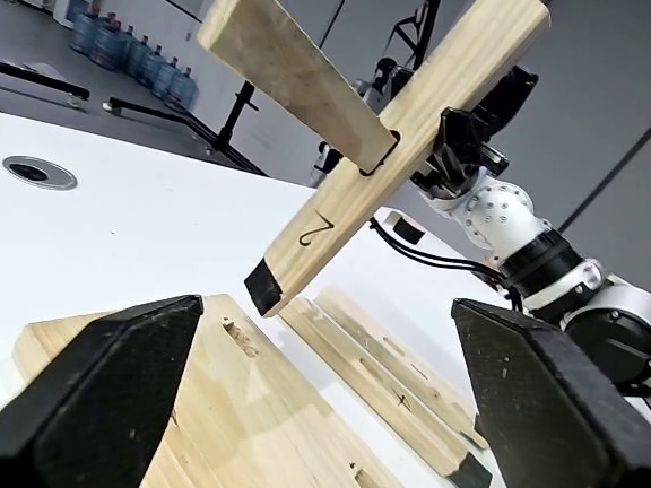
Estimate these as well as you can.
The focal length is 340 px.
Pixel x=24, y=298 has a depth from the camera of 22.6 cm.
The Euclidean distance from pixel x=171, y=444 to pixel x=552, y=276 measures 31.6 cm.
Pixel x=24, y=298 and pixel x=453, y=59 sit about 30.8 cm from each other.
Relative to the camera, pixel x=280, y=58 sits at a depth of 14.2 cm.
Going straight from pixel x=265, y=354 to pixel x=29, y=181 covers 28.1 cm.
